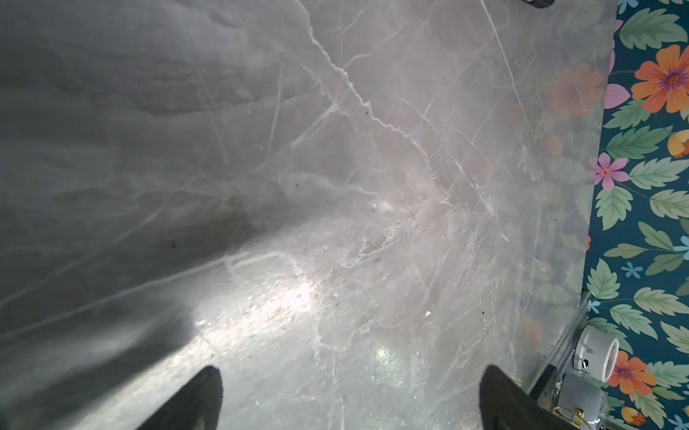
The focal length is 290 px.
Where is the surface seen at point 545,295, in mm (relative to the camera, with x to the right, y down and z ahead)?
(276, 103, 384)

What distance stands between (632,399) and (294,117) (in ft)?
2.721

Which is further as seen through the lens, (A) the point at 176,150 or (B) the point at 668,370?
(B) the point at 668,370

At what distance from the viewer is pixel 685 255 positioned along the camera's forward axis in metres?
0.451

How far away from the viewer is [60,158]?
82mm

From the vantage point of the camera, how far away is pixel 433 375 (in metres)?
0.226

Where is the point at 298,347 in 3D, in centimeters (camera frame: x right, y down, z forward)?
(-2.2, 6.0, 14.0)

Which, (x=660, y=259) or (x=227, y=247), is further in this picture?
(x=660, y=259)

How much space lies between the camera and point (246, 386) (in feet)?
0.413

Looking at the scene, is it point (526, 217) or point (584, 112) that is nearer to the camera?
point (526, 217)

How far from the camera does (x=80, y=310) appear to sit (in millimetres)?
89

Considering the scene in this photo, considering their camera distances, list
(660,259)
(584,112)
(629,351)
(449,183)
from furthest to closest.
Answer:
(629,351) > (660,259) > (584,112) > (449,183)

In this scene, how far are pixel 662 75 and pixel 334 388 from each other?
0.621m

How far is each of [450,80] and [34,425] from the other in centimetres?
23.3

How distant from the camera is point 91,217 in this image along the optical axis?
0.286 ft

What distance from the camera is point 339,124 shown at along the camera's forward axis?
0.137 m

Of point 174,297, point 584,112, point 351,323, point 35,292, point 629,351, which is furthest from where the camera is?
point 629,351

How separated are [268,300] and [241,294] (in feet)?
0.041

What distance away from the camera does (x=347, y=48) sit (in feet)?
0.438

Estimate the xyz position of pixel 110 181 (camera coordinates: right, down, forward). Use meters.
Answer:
(-0.070, -0.009, 0.089)

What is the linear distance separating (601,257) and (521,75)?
0.486 meters

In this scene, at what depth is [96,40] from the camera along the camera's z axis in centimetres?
8.3

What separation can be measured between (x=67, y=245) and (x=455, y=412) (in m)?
0.302
